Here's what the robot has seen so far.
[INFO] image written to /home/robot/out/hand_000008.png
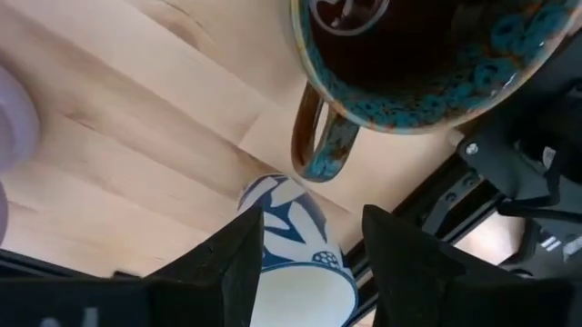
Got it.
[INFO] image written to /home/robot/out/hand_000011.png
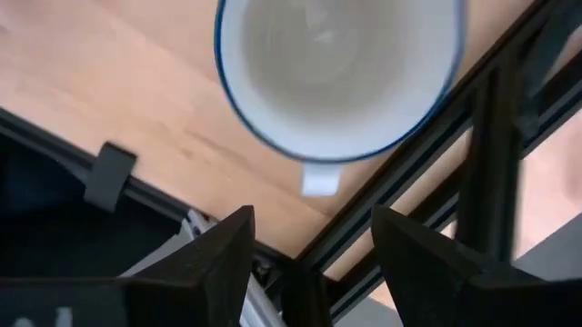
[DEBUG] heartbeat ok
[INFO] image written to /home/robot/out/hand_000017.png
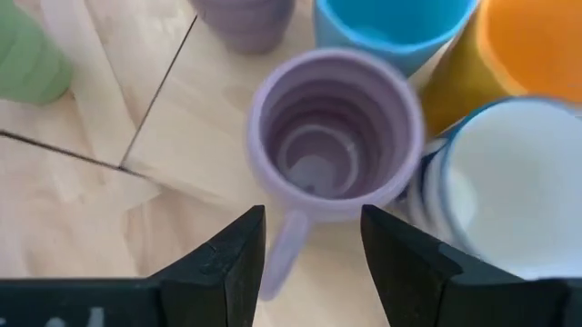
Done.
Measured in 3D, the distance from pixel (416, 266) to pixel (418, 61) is 13.6 cm.
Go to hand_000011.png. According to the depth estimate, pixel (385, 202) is 23.8 cm from the camera.
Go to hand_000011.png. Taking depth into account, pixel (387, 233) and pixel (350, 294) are 19.4 cm apart.
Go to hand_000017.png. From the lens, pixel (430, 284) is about 6.4 cm away.
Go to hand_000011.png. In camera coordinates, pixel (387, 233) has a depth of 9.1 cm.
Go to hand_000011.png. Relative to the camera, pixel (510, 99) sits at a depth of 16.9 cm.
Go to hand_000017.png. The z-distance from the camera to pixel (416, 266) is 6.9 cm.
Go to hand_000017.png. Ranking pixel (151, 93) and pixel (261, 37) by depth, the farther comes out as pixel (151, 93).
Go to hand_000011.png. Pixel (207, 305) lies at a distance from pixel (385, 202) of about 20.2 cm.
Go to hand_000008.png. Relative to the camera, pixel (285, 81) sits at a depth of 21.0 cm.
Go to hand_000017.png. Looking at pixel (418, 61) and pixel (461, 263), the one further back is pixel (418, 61).
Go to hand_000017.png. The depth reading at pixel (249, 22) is 19.5 cm.
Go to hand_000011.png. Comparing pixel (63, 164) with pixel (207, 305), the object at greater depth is pixel (63, 164).
